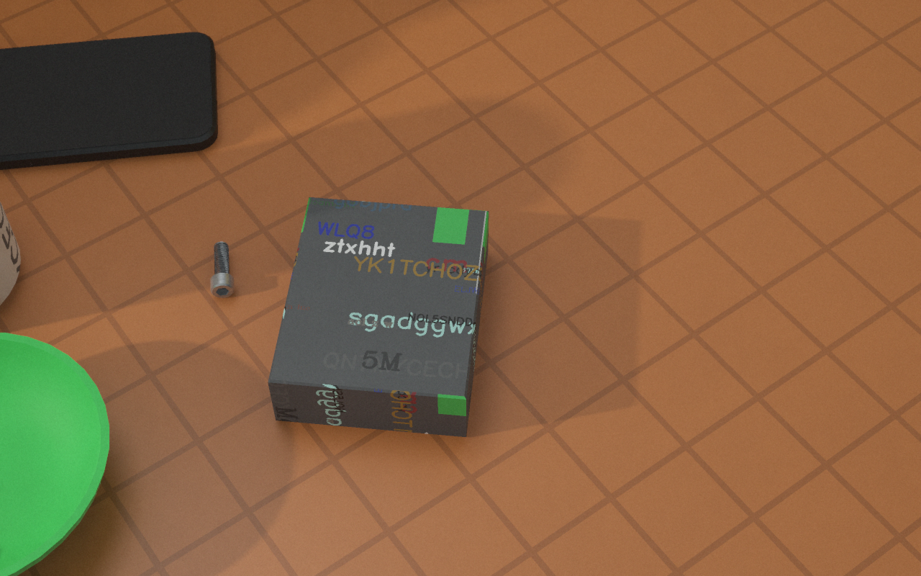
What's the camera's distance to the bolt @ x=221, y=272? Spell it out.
Fifty-five centimetres.
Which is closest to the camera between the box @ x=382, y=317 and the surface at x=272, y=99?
The box @ x=382, y=317.
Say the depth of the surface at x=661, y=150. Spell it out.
Sixty centimetres.
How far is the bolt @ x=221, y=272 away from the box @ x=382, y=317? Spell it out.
Eight centimetres.
